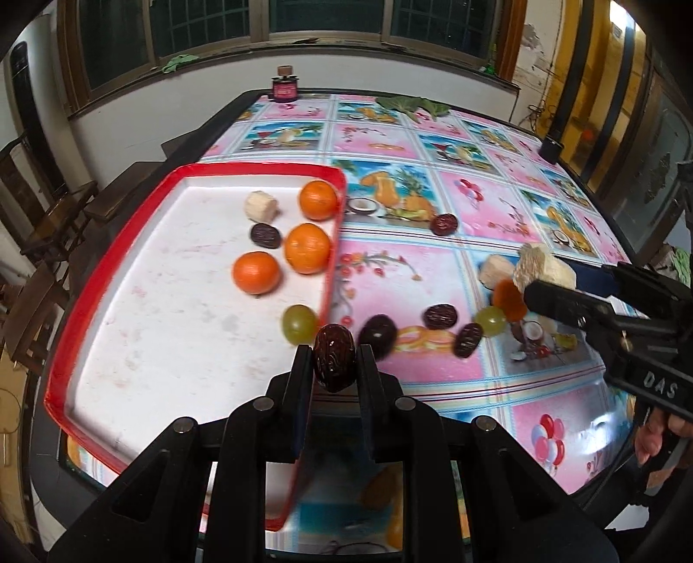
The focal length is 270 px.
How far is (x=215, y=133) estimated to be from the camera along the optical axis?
39.0 cm

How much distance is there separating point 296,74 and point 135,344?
52.43 inches

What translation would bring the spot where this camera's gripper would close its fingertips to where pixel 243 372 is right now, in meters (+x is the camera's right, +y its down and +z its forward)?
(-0.058, 0.021, 0.027)

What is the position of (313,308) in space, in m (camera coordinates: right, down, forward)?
(-0.014, 0.017, 0.189)

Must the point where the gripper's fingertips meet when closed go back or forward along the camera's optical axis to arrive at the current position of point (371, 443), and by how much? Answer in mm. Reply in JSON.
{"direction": "back", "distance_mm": 62}

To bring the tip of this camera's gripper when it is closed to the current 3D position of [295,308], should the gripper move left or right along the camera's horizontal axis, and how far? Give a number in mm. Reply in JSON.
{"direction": "left", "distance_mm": 24}

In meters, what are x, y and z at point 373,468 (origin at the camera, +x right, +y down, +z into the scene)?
(0.023, 0.107, 0.128)

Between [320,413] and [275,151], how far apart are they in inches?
12.99

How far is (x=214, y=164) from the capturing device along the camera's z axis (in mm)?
259

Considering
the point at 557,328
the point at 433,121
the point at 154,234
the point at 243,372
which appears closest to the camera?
the point at 243,372

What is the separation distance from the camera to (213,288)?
0.194 metres

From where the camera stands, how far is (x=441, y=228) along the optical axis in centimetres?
23.5

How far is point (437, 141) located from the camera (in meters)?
0.395

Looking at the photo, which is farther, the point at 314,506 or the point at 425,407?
the point at 314,506

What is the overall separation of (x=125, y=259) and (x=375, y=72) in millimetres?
1319

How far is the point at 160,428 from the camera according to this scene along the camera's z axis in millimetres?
128

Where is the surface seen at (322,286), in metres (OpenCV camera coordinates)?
(-0.008, 0.002, 0.200)

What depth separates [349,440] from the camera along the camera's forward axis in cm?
13.9

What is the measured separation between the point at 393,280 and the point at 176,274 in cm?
18.3

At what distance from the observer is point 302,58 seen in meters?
0.915

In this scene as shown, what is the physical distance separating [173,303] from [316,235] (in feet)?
0.413

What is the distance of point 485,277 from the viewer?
0.675ft

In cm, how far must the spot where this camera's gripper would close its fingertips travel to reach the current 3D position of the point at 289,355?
4.7

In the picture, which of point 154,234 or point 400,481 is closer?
point 400,481

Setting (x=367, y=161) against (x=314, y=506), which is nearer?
(x=314, y=506)

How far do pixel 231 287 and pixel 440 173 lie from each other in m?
0.296

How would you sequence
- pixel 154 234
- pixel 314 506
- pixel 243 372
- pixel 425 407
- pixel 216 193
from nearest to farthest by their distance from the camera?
pixel 425 407
pixel 314 506
pixel 243 372
pixel 154 234
pixel 216 193
